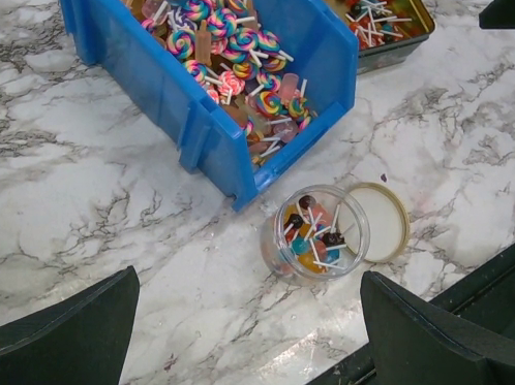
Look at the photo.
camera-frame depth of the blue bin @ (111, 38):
0.312 metres
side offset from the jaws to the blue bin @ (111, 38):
left: 0.114 metres
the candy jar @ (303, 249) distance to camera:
0.354 metres
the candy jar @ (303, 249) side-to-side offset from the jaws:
right: 0.039 metres
